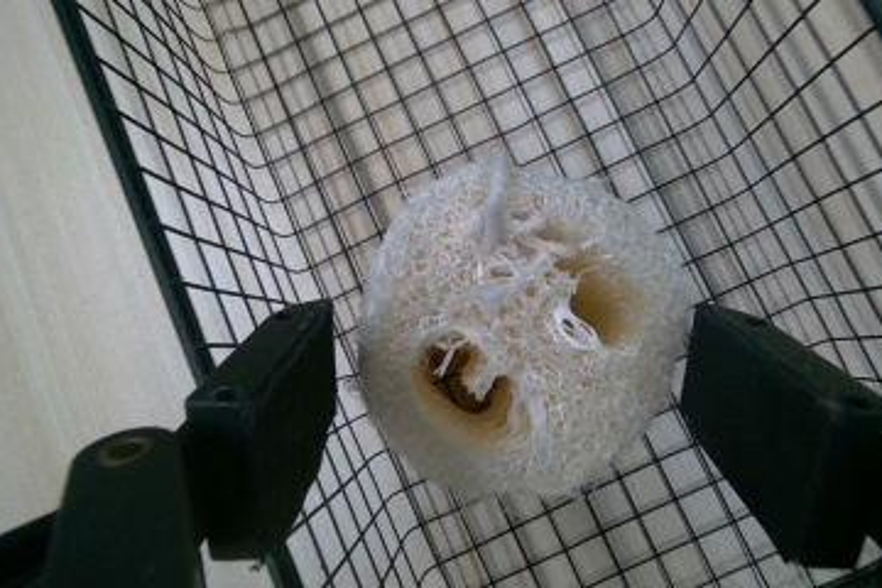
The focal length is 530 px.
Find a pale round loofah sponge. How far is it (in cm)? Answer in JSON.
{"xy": [527, 300], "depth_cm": 7.8}
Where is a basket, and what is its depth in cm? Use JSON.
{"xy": [226, 67], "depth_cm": 19.0}
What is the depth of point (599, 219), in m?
0.077
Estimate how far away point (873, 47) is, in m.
0.173
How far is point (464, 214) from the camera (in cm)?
7.6
